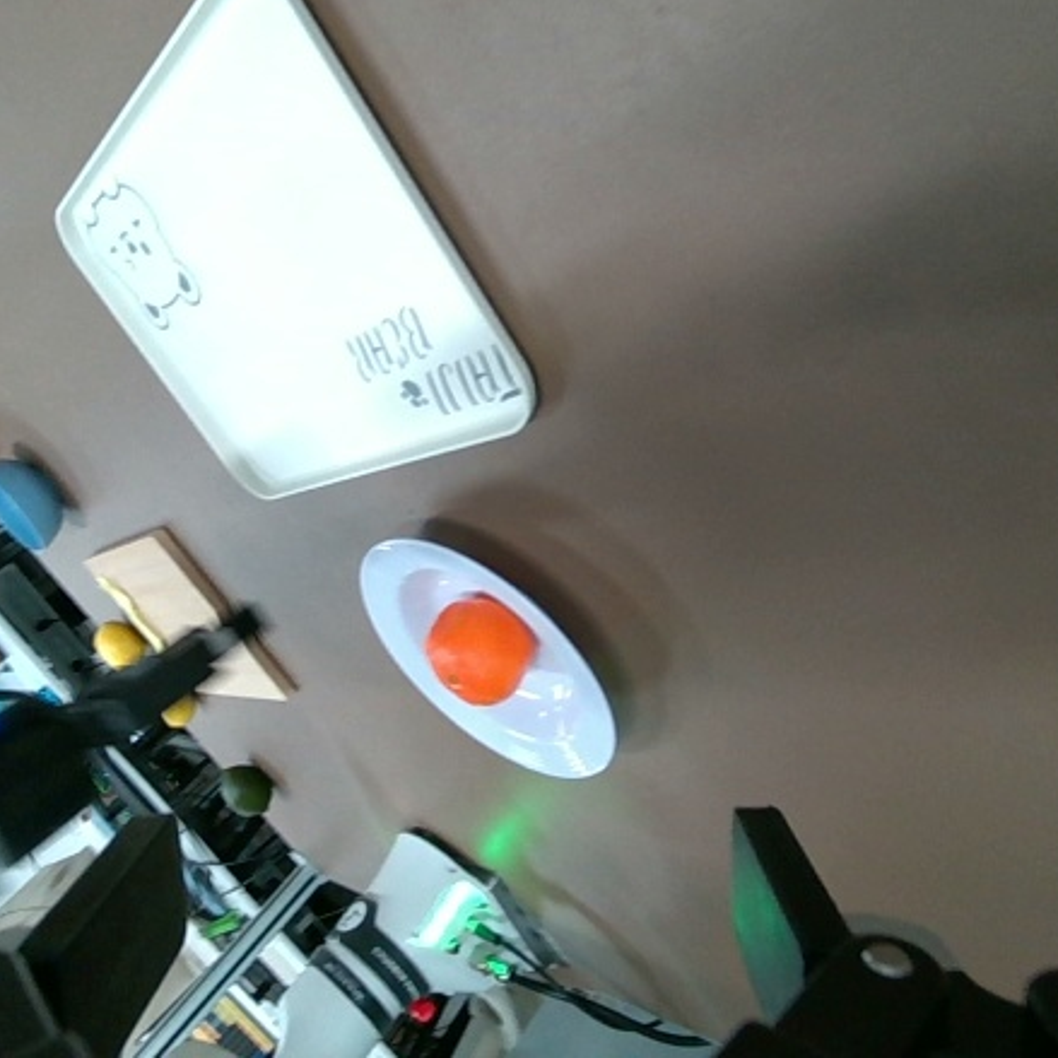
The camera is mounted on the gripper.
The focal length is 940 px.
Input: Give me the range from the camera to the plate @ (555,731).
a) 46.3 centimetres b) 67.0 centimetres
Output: b) 67.0 centimetres
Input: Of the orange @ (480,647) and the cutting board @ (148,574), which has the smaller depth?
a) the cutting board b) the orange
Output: b) the orange
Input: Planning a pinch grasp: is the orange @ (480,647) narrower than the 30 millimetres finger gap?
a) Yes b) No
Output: b) No
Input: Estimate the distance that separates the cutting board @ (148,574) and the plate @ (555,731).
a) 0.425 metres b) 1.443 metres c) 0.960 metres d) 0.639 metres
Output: d) 0.639 metres
